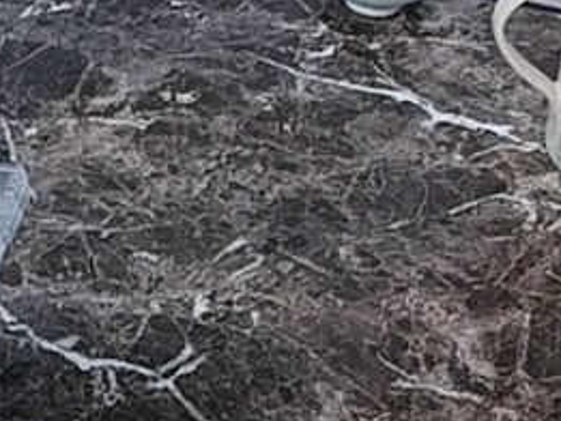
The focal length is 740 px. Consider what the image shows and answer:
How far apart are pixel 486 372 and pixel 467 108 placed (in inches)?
7.67

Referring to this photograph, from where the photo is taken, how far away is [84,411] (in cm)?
36.1

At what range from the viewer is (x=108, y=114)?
49.0 cm

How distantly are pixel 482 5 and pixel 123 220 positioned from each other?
335 mm

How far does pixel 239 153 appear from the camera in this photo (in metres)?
0.469

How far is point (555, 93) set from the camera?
43.2 cm

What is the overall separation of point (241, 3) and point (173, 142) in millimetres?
155

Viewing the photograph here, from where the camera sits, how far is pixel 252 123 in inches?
19.10

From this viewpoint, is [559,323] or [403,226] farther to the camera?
[403,226]

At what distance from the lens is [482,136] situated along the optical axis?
478mm

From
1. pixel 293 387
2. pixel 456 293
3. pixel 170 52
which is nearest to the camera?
pixel 293 387

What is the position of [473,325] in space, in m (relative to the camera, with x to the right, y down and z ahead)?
(0.107, 0.062, 0.394)

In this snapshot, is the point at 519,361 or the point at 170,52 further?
the point at 170,52

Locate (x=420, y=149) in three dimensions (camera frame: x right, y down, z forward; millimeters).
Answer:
(90, -39, 471)

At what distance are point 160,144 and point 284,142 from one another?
3.18 inches

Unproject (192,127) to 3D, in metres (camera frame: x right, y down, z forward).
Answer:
(-0.058, -0.055, 0.482)

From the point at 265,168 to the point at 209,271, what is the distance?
8.2cm

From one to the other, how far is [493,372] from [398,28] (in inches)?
10.97

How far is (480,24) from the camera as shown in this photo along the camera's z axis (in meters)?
0.551

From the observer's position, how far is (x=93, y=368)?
37.7 centimetres

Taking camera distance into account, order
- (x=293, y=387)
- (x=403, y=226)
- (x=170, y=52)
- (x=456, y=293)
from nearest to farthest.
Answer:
(x=293, y=387) < (x=456, y=293) < (x=403, y=226) < (x=170, y=52)

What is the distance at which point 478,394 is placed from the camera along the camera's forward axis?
370 millimetres

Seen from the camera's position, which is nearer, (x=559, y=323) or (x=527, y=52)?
(x=559, y=323)
